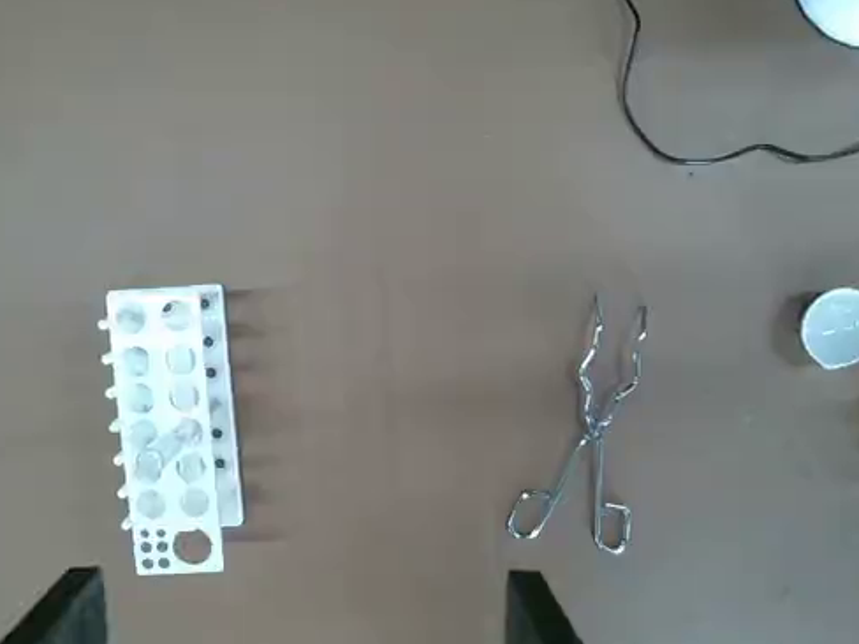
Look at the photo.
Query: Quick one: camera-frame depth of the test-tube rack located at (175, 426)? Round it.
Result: It's about 0.52 m away.
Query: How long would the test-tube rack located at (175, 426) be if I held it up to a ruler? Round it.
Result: Approximately 0.22 m.
